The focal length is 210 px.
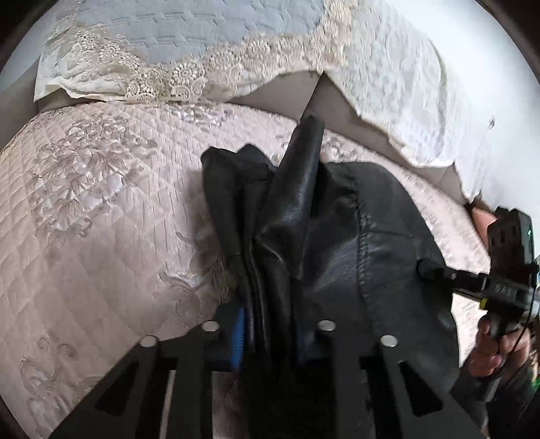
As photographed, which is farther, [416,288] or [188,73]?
[188,73]

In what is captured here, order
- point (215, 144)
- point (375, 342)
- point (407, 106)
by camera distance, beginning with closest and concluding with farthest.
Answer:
point (375, 342), point (215, 144), point (407, 106)

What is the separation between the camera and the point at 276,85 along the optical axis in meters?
0.365

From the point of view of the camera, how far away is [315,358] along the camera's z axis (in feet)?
0.202

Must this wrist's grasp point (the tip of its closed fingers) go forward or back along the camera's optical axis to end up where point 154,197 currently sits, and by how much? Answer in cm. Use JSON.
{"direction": "forward", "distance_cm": 4.4}

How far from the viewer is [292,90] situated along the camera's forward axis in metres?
0.393

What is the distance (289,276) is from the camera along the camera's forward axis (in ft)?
0.370

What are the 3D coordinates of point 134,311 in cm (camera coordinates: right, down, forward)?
(-9.0, 5.4, 11.2)

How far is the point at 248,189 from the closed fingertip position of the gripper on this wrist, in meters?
0.065

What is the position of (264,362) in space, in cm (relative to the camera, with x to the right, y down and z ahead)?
(-0.2, 6.4, 8.8)

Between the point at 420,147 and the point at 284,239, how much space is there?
2.299 feet

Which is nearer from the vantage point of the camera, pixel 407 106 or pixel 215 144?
pixel 215 144

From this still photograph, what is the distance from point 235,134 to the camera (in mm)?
304

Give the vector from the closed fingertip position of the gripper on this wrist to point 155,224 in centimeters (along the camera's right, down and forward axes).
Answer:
(-9.5, -4.1, 2.8)

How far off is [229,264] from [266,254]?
0.071ft

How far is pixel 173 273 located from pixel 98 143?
0.221 meters

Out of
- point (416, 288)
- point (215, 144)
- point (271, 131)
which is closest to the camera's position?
point (416, 288)

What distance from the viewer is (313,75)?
37.4 centimetres

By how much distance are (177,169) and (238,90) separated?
25.6cm

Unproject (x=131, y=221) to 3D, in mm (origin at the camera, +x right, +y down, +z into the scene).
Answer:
(-117, -9, 150)

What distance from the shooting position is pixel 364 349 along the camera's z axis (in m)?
0.060

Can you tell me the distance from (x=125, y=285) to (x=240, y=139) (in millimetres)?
261

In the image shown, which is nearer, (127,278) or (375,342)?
(375,342)

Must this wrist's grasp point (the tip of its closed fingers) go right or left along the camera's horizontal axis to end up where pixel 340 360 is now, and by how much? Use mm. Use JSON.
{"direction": "right", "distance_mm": 24}

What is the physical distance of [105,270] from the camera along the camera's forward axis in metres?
0.117

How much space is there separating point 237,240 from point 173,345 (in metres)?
0.070

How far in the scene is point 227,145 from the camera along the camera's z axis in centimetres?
27.4
